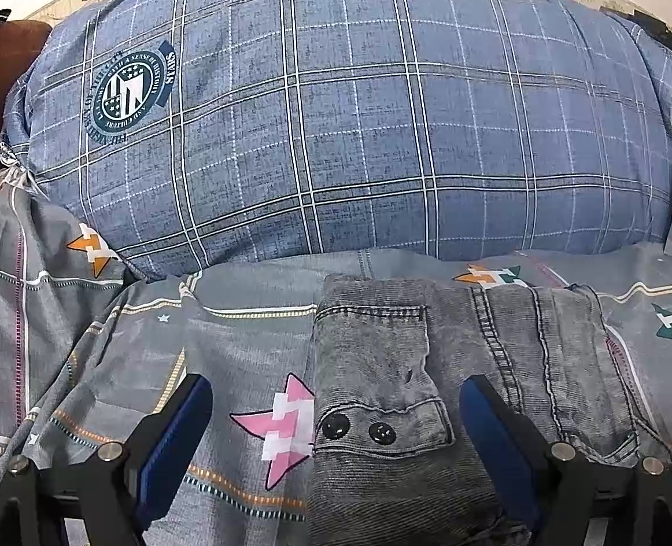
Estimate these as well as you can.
Q: what is distance of the grey star-patterned bed cover at pixel (x=45, y=348) to the camera
Round it.
A: 27 cm.
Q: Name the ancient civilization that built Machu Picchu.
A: Machu Picchu was built by the Inca civilization.
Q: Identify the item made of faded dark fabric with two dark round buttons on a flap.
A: It is a folded piece of grey denim clothing, which looks like a pair of pants.
Q: How far from the camera would you say the spot at pixel (x=495, y=19) is? Round it.
A: 34 cm.
Q: The spot at pixel (x=278, y=477) is how far from the grey star-patterned bed cover at pixel (x=45, y=348)? Round it.
A: 28 cm.
Q: Compared with the folded grey denim pants at pixel (x=394, y=441), is the large blue plaid pillow at pixel (x=336, y=117) closer to the camera?
A: Nope.
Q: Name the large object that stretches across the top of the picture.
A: A blue plaid pillow
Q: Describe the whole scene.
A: A folded grey denim garment lies on a grey cover decorated with colorful stars and stripes, in front of a big blue plaid pillow. Two black gripper fingers with blue pads reach in from the bottom of the view.
